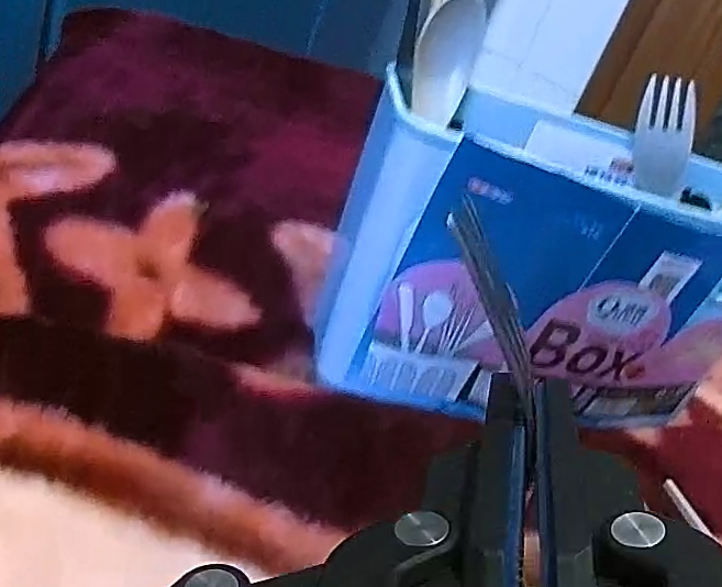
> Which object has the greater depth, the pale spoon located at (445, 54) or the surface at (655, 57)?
The surface at (655, 57).
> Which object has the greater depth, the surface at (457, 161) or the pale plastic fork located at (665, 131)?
The pale plastic fork located at (665, 131).
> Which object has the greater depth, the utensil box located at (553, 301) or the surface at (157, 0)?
The surface at (157, 0).
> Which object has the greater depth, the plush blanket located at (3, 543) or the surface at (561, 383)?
The plush blanket located at (3, 543).
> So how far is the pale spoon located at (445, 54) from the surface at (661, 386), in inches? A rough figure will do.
7 in.
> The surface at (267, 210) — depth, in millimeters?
350 mm.
